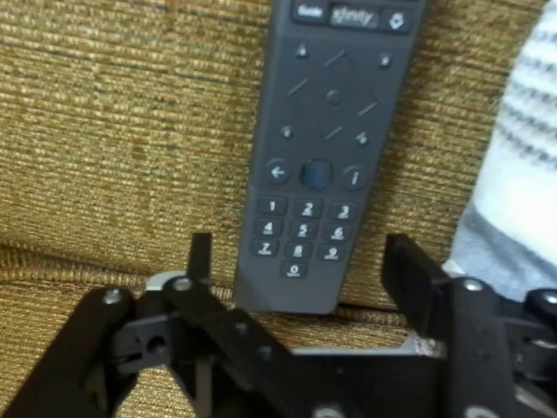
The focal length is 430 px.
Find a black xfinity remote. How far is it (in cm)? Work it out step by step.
Position in the image: (316, 154)
Endpoints: (253, 143), (378, 161)
Span in the image = sqrt((378 - 253)^2 + (161 - 143)^2) = 126 px
True span: about 4.3 cm
Distance from the camera = focal length * true span / span in the image = 430 * 4.3 / 126 = 14.7 cm
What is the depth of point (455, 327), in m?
0.10
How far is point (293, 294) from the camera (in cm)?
17.3
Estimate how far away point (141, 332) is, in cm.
11.3
